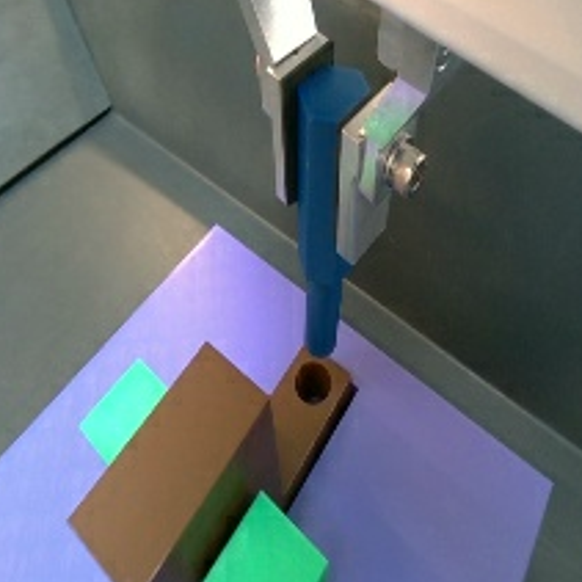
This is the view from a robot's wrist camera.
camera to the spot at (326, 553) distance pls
Approximately 19.4 centimeters.

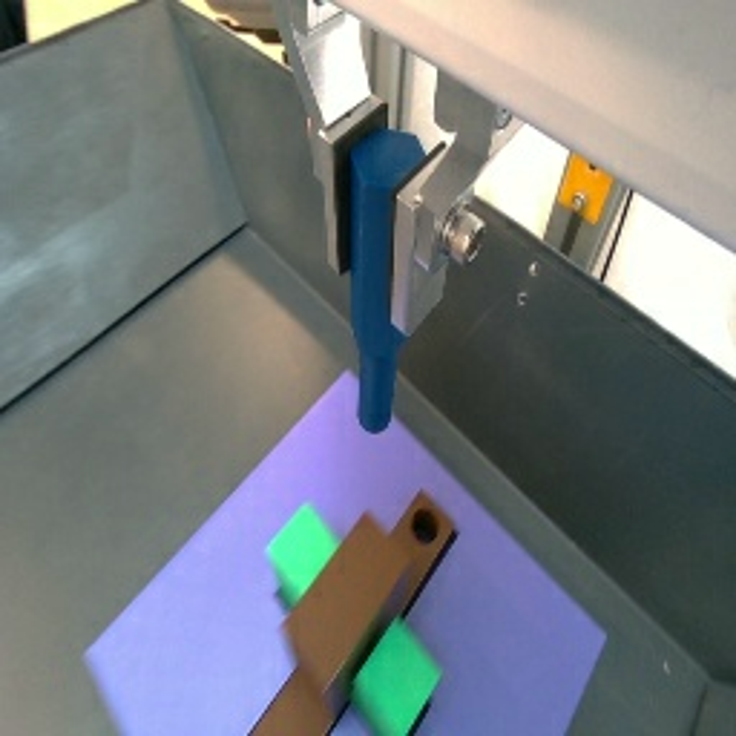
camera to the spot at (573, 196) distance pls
Approximately 32.3 centimeters.

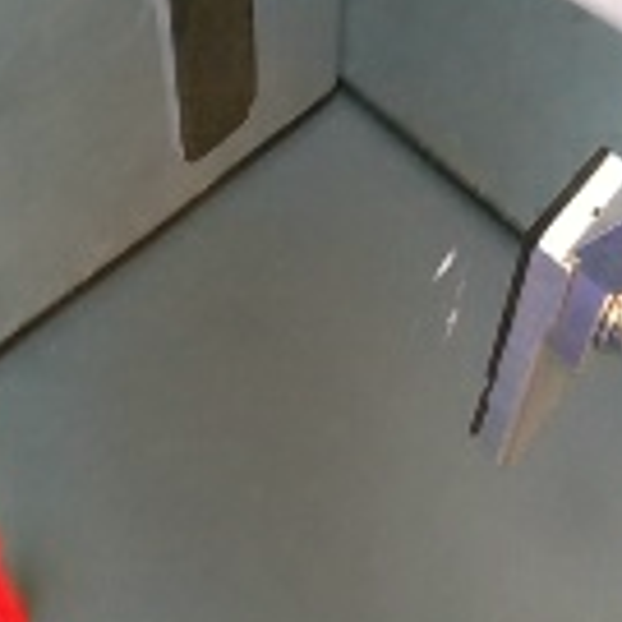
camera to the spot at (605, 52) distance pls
Approximately 36.0 centimeters.

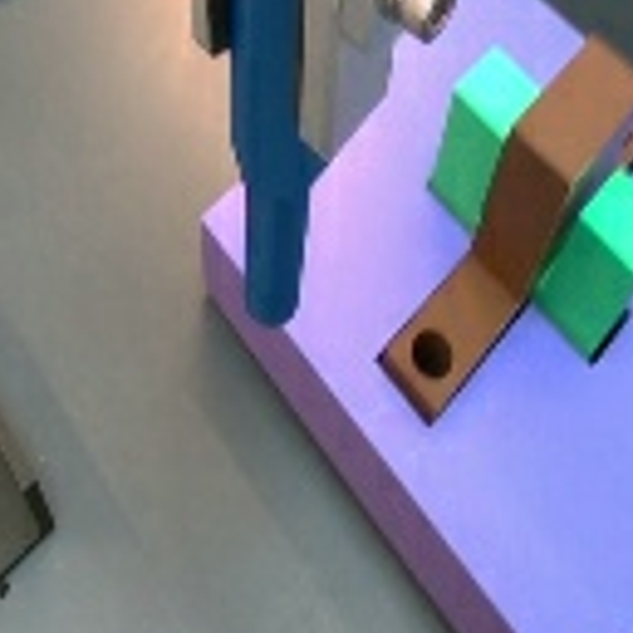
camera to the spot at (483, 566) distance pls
Approximately 32.8 centimeters.

